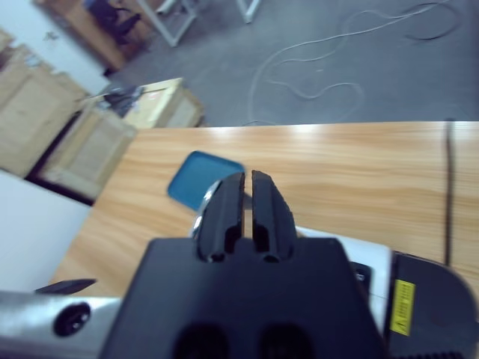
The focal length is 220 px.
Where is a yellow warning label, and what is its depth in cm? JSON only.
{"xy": [403, 303], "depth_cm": 20.3}
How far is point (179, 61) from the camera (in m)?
2.945
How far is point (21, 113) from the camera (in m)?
0.777
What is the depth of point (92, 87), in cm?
347.5
